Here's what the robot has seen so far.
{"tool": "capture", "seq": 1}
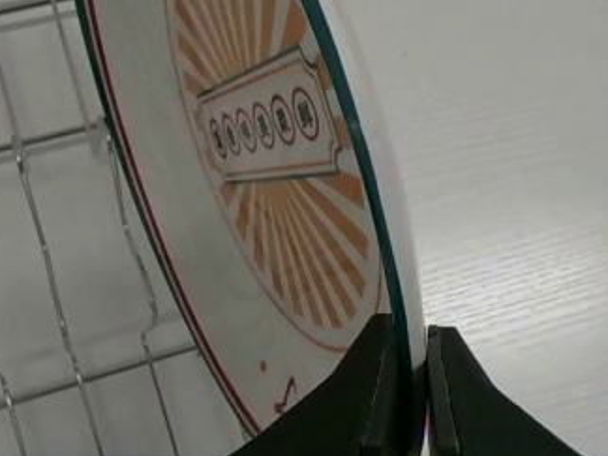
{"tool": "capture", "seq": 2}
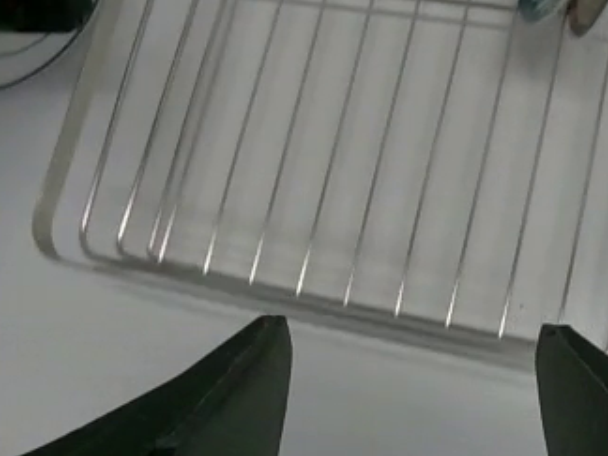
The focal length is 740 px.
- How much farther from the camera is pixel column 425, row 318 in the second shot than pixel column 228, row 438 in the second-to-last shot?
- 75 mm
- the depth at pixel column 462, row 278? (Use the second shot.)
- 421 mm
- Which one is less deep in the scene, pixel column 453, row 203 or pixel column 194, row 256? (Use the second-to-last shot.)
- Pixel column 194, row 256
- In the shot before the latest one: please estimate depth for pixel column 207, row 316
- 252 mm
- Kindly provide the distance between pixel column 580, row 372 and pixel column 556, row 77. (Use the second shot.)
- 358 mm
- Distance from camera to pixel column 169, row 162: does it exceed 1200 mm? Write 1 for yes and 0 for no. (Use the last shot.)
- 0
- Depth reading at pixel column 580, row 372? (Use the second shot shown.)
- 108 mm
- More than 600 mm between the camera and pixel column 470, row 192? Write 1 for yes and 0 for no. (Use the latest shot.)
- 0
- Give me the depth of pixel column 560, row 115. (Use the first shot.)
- 376 mm
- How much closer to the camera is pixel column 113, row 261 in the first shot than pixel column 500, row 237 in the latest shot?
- 60 mm
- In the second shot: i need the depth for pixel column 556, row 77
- 429 mm
